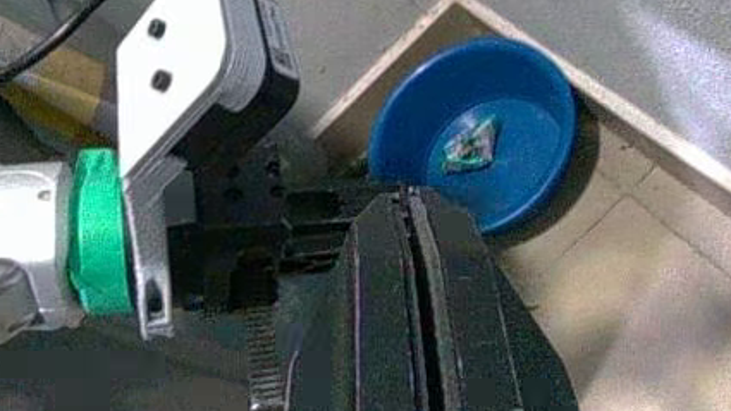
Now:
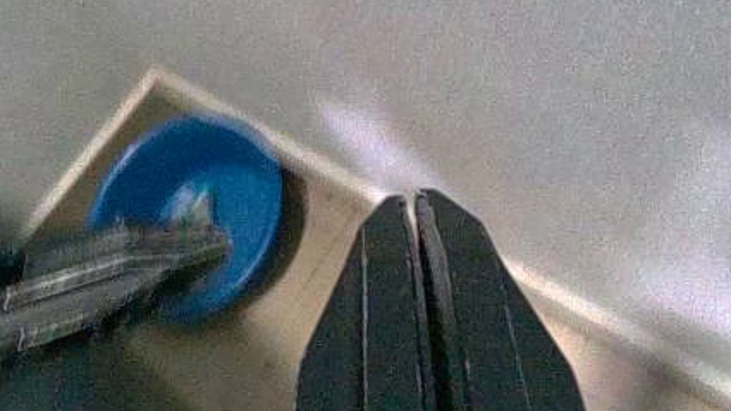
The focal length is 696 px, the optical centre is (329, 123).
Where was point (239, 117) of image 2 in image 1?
[539, 50]
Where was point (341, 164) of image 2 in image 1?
[646, 111]
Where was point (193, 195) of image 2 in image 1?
[476, 122]
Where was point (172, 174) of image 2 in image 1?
[458, 98]
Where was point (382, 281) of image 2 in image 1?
on the gripper
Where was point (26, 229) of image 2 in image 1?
[313, 130]
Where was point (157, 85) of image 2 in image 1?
[454, 8]
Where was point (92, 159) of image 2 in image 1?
[381, 73]
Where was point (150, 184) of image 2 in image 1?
[433, 106]
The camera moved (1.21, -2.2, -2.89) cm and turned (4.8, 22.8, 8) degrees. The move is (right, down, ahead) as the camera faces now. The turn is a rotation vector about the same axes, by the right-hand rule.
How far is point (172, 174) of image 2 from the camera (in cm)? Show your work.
Match in image 1: (458, 98)
Lens distortion: small
With the camera's turn undone = (458, 98) rotated by (-4.8, -22.8, -8) degrees = (177, 159)
Disparity in y = 159 - 174 = -15 px
Pixels from centre = 159 - 123 = 36 px
Depth = (focal length * move down - pixels from centre * move ahead) / disparity = (696 * (-2.2) - 36 * (-2.89)) / (-15) = (-1531.2 - (-104.04)) / (-15) = -1427.16 / (-15) = 95.1 cm
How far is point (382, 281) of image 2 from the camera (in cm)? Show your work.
Match in image 1: it moves with the camera, so can't triangulate
Estimated depth: about 8.2 cm
